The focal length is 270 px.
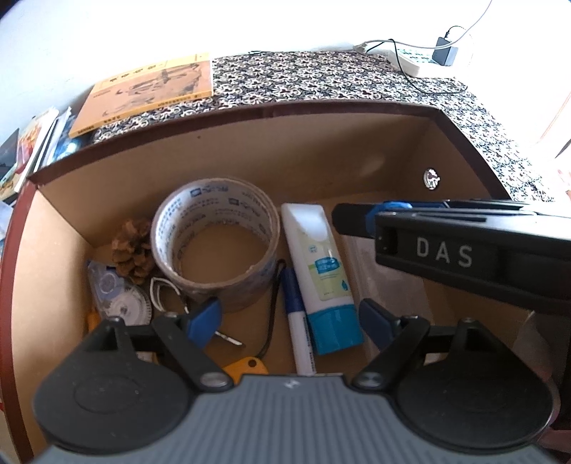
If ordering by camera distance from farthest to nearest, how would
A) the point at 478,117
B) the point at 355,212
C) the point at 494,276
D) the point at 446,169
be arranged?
the point at 478,117 > the point at 446,169 > the point at 355,212 > the point at 494,276

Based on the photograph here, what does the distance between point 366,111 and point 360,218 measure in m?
0.090

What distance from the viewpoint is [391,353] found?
0.232 feet

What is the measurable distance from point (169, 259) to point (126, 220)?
0.058m

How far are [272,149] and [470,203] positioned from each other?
135 mm

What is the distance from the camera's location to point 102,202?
6.31 inches

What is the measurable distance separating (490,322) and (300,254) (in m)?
0.164

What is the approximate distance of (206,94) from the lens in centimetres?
33.7

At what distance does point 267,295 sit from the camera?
0.197 metres

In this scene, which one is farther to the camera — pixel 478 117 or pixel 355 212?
pixel 478 117

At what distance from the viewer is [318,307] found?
18.0 centimetres

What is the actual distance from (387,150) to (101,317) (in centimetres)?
27.8

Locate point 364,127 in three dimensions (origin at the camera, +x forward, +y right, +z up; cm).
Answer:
(18.6, 5.3, 8.4)

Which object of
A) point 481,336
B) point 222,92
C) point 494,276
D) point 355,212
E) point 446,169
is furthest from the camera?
point 222,92

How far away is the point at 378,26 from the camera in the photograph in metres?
0.430

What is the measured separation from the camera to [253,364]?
6.43 inches

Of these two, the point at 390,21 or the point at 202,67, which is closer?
the point at 202,67

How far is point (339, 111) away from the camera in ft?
0.553

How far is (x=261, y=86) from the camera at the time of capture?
0.363 m

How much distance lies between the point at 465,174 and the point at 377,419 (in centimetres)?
18.7

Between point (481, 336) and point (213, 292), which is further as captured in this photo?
point (213, 292)

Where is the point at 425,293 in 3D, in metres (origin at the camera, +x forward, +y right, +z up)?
(0.205, 0.112, -0.048)

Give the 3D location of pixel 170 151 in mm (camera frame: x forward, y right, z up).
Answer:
(152, -80, 55)
